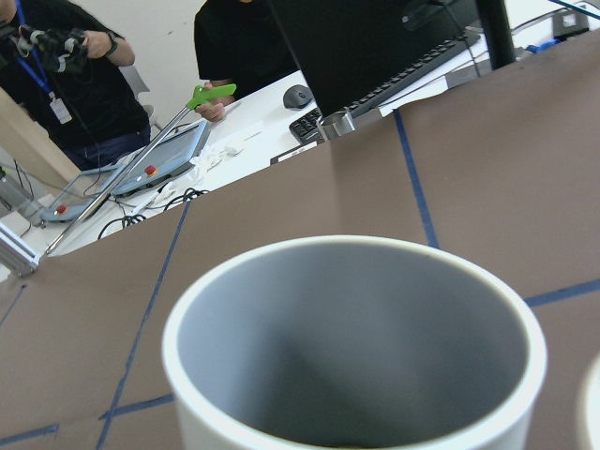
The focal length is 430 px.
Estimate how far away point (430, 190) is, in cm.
52.0
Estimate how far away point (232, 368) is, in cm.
11.7
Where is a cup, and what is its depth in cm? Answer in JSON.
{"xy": [325, 341], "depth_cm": 13.2}
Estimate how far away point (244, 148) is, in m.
1.114
